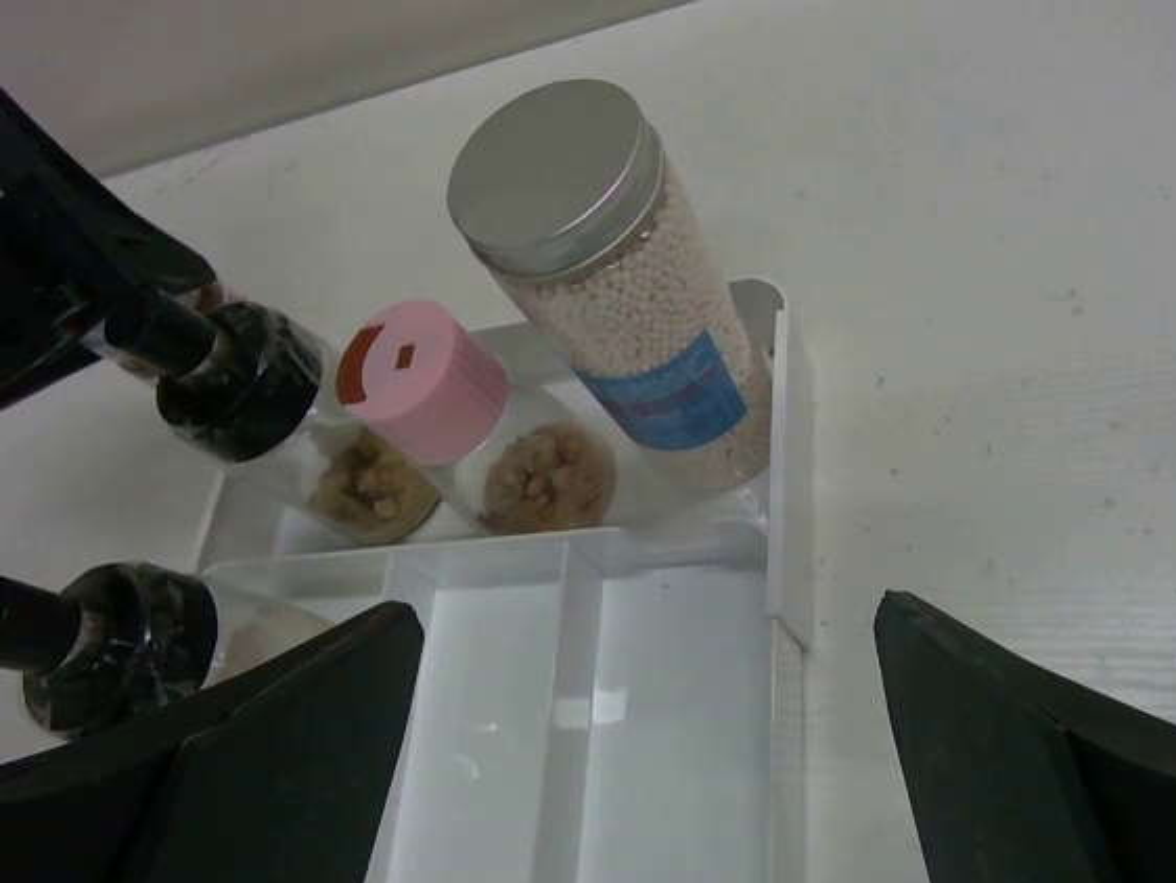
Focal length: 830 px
object width the silver-capped bottle: 5.3 centimeters.
closest between the silver-capped bottle and the pink-capped jar: The silver-capped bottle.
